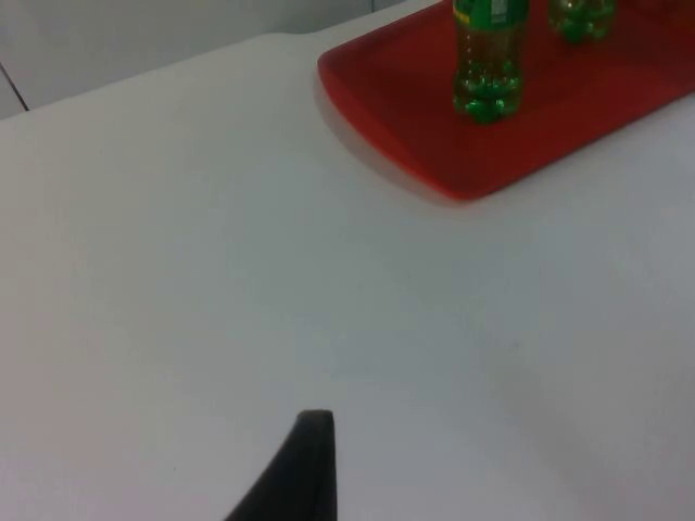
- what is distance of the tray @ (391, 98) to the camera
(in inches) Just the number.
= 25.2
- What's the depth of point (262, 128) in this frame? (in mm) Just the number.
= 640
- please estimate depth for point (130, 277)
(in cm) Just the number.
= 53.6
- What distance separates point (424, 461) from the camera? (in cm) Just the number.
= 41.1
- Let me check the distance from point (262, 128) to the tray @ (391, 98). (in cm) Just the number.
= 12.7
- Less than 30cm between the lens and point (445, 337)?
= Nope
